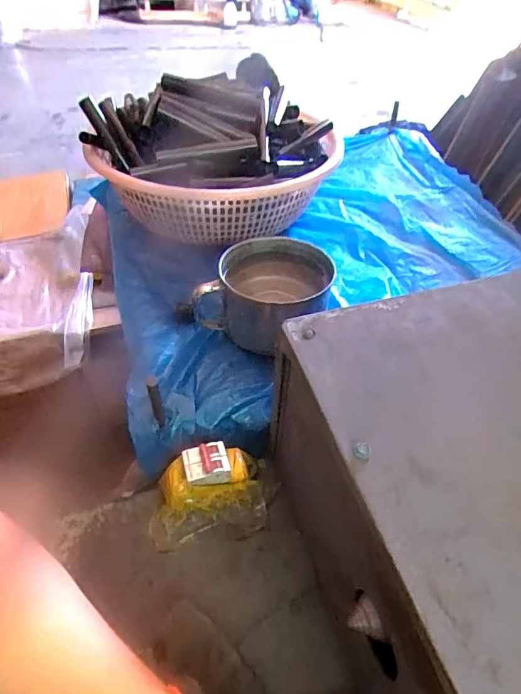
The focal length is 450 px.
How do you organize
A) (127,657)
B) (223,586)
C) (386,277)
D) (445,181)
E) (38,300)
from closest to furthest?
(127,657) → (223,586) → (386,277) → (445,181) → (38,300)

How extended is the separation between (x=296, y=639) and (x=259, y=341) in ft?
0.990

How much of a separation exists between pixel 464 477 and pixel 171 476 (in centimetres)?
29.8

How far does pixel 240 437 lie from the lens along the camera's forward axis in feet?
1.682

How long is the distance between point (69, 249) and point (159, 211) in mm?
806

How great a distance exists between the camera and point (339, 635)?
41.3 cm

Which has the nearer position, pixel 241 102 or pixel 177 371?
pixel 177 371

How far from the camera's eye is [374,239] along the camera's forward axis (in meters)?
0.729

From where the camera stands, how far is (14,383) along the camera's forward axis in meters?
1.130

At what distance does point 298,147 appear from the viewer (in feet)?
2.348

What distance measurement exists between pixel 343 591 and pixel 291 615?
0.295 feet

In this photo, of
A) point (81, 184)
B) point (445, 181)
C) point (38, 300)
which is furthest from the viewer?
point (81, 184)

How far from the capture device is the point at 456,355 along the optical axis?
35.1 cm

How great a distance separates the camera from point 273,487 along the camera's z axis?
1.665ft

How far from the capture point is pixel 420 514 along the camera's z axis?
0.272 meters

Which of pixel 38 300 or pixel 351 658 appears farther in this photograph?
pixel 38 300

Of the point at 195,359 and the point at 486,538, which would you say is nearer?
the point at 486,538

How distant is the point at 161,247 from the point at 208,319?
7.55 inches

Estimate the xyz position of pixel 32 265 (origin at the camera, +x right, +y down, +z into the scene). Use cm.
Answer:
(-66.6, -24.0, 132.3)

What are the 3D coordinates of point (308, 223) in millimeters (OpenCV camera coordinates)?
(81, -209, 764)

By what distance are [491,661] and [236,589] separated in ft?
0.910

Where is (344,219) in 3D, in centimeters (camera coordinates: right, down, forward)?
(14.1, -21.4, 76.2)

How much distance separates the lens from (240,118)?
2.237ft
